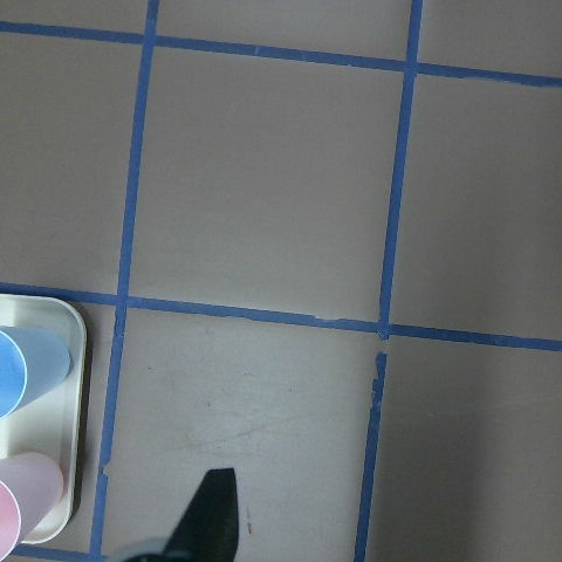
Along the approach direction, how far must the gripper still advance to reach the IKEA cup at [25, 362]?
24.6 cm
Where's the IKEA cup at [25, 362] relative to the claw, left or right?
left
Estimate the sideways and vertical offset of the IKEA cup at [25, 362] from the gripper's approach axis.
left: 26.7 cm, down: 3.1 cm
